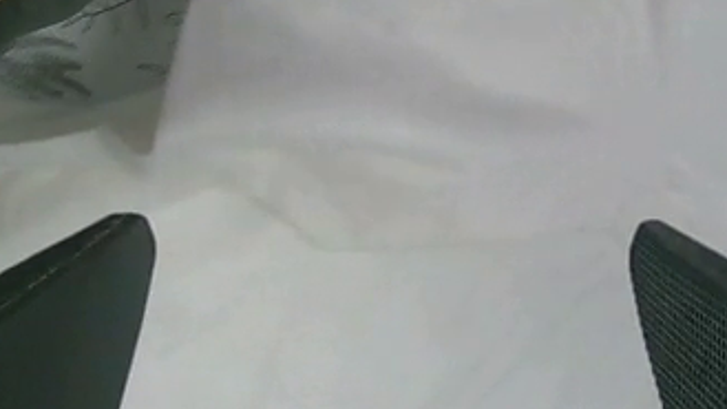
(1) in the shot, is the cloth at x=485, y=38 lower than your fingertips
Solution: No.
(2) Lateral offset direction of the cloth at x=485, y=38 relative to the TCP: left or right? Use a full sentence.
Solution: To grasp the cloth at x=485, y=38, the jaws have to slide right.
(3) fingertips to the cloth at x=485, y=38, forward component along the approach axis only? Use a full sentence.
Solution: Only counting the approach direction, the cloth at x=485, y=38 is forward of the fingertip plane by 5.1 in.
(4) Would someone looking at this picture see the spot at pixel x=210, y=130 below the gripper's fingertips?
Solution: No.
